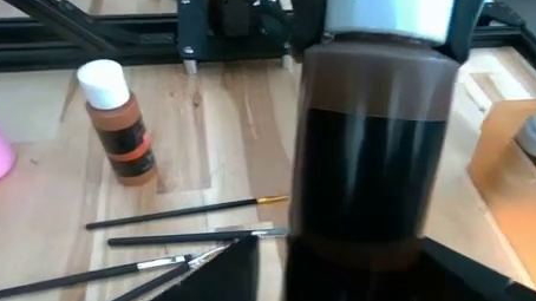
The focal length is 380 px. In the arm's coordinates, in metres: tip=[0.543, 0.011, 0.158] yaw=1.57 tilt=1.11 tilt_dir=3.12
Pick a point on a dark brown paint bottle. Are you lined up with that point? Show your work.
Dark brown paint bottle: pixel (371, 182)
Where the gripper would land if lowered vertically: (338, 246)
Error right in the picture ≈ 0.003 m
Error up in the picture ≈ -0.008 m, after correcting for the viewing angle (in raw pixels, the point is above the landing spot)
Picture right, in the arm's axes = (cos(yaw), sin(yaw)) = (cos(1.57), sin(1.57)) = (0.001, 1.000)
Picture up, in the arm's axes = (-sin(yaw), cos(yaw)) = (-1.000, 0.001)
Move = error right × picture right + error up × picture up = 0.003 × (0.001, 1.000) + (-0.008) × (-1.000, 0.001) = (0.008, 0.003) m
New position = tip + move = (0.543, 0.011) + (0.008, 0.003) = (0.551, 0.014) m
Distance to move = √(0.008² + 0.003²) = 0.009 m
Lined up (within 0.02 m)? 0.009 < 0.02, so yes
